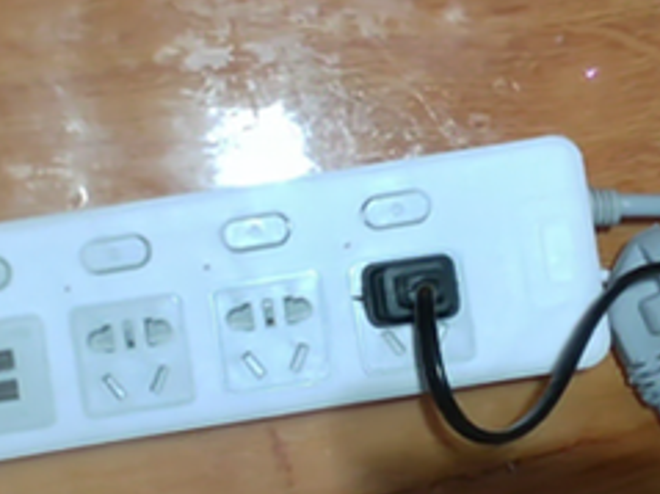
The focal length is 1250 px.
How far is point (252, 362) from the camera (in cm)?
36.7
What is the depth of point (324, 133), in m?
0.399
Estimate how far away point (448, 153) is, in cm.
37.0
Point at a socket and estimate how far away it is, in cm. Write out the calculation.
Position in the image: (128, 335)
Edges: (78, 364), (187, 347)
Apparent span = √((187 - 78)² + (364 - 347)²) = 110 px
True span ≈ 3.2 cm
Depth = focal length × true span / apparent span = 1250 × 3.2 / 110 = 36.4 cm
